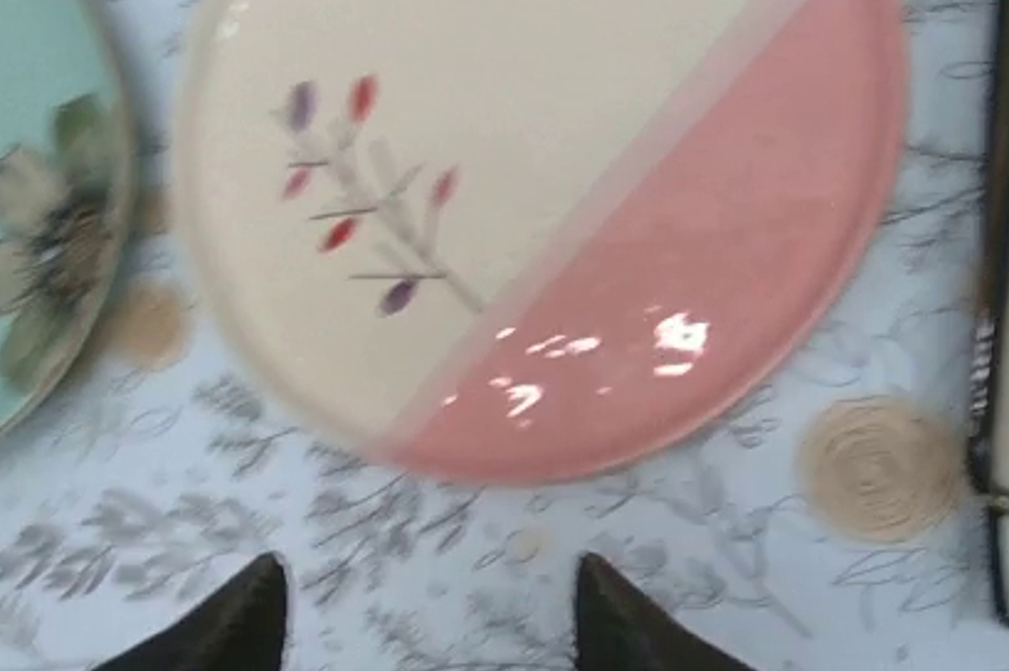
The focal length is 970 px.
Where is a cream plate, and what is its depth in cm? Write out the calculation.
Location: (539, 129)
Edge pixels: (176, 162), (896, 162)
Size in the image = 896 - 176 = 720 px
Real size ≈ 20.7 cm
Depth = focal length * real size / size in the image = 970 * 20.7 / 720 = 27.9 cm
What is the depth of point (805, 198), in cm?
24.9
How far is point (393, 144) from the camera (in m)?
0.285
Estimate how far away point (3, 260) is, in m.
0.324
